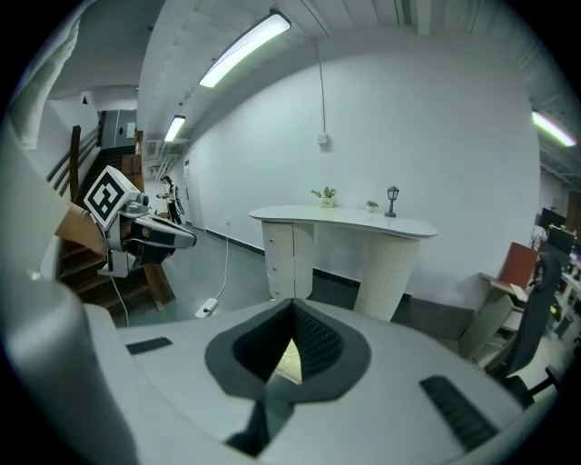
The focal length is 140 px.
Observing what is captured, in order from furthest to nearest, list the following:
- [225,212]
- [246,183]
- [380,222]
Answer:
[225,212], [246,183], [380,222]

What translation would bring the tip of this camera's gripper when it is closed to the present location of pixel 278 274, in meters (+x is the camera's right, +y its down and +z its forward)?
(-0.103, 0.280, 0.927)

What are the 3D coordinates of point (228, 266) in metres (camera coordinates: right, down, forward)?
(-0.880, 0.476, 1.754)

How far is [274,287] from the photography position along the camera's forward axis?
1.104m

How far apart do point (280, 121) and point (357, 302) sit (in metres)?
1.882

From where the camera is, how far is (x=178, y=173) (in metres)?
3.727

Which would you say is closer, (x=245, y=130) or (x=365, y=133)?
(x=365, y=133)

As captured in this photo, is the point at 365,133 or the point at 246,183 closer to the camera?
the point at 365,133

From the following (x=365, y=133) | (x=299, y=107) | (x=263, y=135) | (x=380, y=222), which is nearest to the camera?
(x=380, y=222)

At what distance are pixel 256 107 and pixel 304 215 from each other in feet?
5.477

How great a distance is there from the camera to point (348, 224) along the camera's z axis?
0.680 m

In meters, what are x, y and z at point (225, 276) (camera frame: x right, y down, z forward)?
(-0.816, 0.545, 1.535)

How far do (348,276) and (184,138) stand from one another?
4.828 m

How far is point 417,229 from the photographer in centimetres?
55.8

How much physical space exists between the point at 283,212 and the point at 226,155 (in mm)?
1747

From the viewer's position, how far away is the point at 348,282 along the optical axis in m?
1.321

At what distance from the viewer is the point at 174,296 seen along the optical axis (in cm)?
111.3

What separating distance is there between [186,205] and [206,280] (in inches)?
139.40

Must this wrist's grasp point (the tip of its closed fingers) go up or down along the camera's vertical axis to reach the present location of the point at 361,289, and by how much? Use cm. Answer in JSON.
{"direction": "down", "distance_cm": 34.1}

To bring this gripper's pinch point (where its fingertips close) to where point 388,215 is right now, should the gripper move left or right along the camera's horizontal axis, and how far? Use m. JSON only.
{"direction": "right", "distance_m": 0.639}

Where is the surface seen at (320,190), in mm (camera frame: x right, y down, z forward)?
(261, -394, 1252)

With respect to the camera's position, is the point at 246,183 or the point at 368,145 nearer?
the point at 368,145

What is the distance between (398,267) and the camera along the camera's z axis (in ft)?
2.006

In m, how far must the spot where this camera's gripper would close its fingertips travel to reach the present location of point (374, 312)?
0.985

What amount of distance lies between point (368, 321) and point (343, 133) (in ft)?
4.390

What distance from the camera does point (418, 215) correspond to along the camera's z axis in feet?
2.691

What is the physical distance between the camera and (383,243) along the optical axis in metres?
0.641
